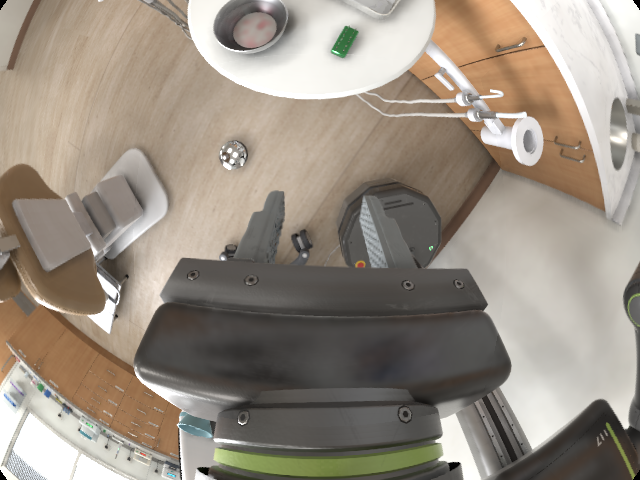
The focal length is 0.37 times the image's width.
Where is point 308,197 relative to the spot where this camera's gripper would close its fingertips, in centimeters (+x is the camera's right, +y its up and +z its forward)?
(-6.2, 19.9, 106.7)

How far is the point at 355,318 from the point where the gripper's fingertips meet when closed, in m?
0.110

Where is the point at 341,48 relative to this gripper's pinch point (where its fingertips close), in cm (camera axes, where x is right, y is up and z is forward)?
(3.3, 28.9, 13.7)

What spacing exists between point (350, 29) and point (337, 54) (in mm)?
55

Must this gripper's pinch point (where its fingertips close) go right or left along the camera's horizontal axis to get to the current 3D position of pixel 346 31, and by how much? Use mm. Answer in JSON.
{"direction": "right", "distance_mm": 41}

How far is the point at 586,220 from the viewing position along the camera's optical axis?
0.516m

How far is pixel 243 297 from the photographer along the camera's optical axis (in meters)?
0.066

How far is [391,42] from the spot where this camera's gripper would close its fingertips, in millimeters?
374

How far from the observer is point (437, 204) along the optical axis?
128.2 cm

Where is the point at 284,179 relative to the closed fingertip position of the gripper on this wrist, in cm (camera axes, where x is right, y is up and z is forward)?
(-18.4, 28.6, 101.8)

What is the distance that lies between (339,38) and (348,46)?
0.82 inches

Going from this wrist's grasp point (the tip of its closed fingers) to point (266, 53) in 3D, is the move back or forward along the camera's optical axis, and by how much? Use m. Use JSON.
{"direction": "forward", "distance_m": 0.144}

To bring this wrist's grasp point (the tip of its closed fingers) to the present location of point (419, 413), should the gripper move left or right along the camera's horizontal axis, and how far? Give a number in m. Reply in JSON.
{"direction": "right", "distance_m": 0.018}

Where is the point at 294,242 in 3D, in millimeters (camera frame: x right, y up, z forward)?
(-132, -13, 1225)

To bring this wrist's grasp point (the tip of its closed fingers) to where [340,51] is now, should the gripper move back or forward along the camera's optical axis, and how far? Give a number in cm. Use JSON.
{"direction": "forward", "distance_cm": 13.9}

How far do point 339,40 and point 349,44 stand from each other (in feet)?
0.058

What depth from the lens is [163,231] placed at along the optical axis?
1.252 m

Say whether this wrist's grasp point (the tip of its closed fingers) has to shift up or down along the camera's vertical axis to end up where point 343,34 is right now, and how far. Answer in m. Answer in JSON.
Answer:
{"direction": "up", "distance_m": 0.306}

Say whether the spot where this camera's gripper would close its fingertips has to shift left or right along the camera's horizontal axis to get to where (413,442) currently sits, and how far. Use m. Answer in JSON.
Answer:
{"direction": "right", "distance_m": 0.016}

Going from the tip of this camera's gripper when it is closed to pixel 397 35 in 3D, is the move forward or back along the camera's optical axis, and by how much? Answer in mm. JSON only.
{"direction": "forward", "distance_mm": 134}
